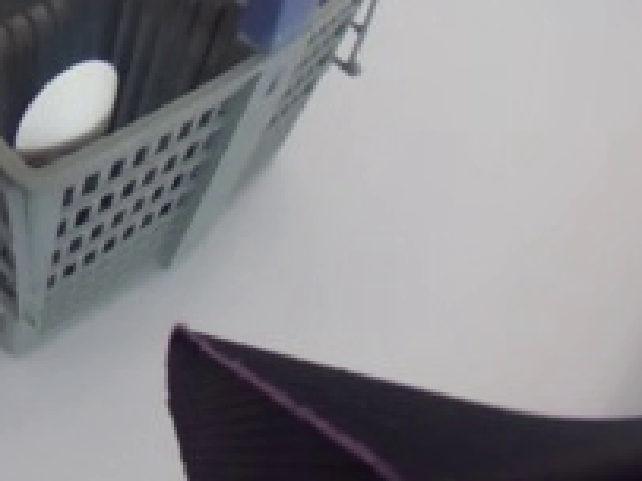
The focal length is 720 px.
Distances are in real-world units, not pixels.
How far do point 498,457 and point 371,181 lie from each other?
26.2 centimetres

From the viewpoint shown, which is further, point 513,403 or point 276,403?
point 513,403

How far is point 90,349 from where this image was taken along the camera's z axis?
0.765 feet

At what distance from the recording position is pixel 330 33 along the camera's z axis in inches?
8.16

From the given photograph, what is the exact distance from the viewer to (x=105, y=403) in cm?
22.7

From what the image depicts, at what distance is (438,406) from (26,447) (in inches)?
6.94

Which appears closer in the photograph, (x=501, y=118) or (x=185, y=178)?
(x=185, y=178)

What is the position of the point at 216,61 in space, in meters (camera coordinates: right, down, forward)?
(-0.026, -0.045, 0.178)

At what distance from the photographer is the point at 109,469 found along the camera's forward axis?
217mm

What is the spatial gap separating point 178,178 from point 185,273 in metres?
0.077

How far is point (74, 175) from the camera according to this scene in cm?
14.0

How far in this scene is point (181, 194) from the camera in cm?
20.2

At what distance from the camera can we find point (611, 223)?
1.215 ft

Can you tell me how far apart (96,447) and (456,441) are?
0.182 meters

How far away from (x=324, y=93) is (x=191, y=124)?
0.176 meters

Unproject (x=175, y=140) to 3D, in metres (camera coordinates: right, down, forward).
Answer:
(-0.034, -0.023, 0.165)

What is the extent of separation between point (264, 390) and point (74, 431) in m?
0.162

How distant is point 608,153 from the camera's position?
0.400m

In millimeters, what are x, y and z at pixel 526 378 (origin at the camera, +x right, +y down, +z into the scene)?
(92, 59, 300)

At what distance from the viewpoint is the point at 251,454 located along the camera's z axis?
8.2 cm

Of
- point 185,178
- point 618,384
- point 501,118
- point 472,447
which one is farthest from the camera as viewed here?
point 501,118

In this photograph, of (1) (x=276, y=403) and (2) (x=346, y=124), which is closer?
(1) (x=276, y=403)

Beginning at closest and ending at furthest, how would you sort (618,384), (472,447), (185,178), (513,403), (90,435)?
(472,447) < (185,178) < (90,435) < (513,403) < (618,384)
